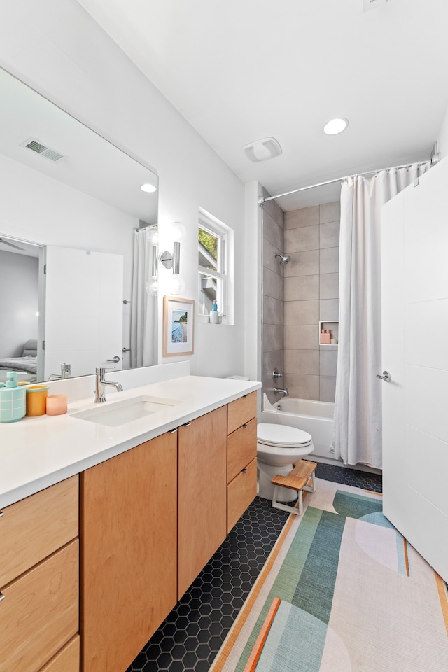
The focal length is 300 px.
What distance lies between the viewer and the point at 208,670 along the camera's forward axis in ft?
3.27

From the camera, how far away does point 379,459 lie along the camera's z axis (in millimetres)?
2293

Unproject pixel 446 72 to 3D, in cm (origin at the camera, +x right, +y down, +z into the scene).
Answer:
(123, -145, 165)

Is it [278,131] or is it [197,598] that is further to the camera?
[278,131]

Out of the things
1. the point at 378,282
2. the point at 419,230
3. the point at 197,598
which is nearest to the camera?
the point at 197,598

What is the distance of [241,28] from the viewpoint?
1.40m

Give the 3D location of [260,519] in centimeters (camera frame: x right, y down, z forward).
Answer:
(22, 112, 184)

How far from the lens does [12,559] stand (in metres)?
0.56

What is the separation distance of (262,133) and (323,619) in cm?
274

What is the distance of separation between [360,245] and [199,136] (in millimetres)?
1490

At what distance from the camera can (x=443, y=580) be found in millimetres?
1372

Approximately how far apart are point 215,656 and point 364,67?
2739 millimetres

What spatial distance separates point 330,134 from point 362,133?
23 cm

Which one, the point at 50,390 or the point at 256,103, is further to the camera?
the point at 256,103

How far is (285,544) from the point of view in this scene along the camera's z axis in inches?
63.6

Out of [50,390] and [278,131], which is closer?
[50,390]

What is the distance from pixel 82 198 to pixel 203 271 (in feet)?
3.54

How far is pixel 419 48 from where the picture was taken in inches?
59.4

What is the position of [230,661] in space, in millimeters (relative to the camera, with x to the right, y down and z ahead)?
(23, 1120, 1030)

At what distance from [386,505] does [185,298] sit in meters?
1.78

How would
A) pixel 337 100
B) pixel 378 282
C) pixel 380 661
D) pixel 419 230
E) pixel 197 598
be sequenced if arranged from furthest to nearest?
pixel 378 282 > pixel 337 100 > pixel 419 230 > pixel 197 598 > pixel 380 661

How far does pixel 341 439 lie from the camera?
2434mm

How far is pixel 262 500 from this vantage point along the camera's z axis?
2.04 m
